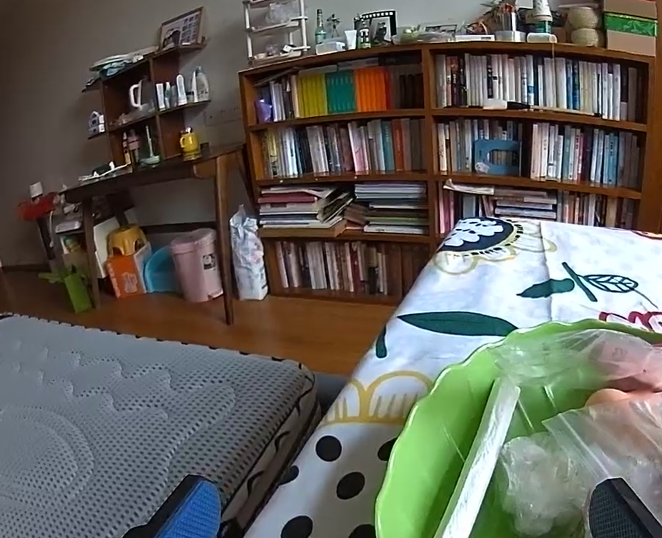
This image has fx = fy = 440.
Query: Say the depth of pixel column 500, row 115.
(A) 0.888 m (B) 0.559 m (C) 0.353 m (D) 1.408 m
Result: (D)
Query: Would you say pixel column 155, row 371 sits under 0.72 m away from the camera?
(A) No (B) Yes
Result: (A)
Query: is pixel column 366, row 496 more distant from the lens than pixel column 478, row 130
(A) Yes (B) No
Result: (B)
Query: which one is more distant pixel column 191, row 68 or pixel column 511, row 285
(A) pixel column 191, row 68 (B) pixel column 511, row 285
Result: (A)
